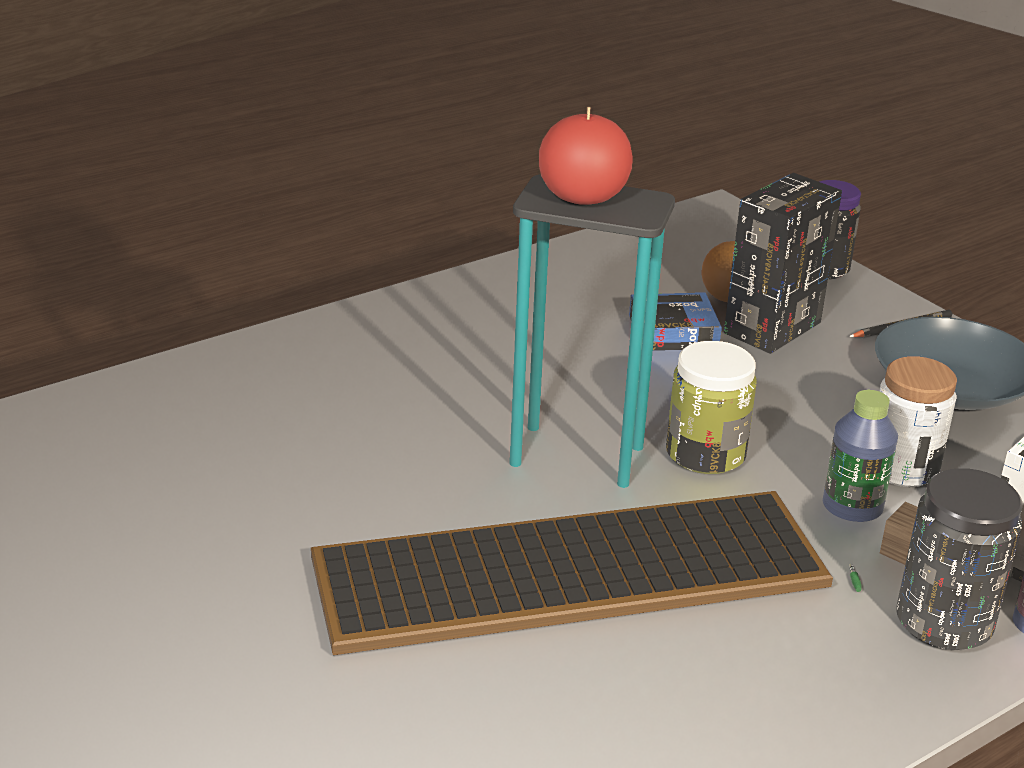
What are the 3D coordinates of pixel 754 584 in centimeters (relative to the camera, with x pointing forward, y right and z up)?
(132.7, 20.7, -17.1)

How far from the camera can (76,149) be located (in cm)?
363.8

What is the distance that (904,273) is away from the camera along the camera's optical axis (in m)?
3.252

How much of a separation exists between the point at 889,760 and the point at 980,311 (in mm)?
2099

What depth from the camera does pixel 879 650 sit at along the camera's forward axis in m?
1.281

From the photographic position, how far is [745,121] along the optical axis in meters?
3.933

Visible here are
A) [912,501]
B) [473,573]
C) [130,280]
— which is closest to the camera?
[473,573]

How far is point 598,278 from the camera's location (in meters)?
1.820

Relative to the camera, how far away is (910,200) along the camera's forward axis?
11.690 feet

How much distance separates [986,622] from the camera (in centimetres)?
126.9

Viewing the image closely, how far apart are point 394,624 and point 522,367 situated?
28.9 cm

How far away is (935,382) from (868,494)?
0.123m

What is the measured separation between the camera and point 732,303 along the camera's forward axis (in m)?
1.695

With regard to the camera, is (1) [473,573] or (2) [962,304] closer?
(1) [473,573]

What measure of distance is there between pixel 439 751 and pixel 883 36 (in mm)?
3773

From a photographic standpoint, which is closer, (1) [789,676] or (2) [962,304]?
(1) [789,676]

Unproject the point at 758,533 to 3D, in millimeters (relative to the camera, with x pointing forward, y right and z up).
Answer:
(1384, 220, -133)
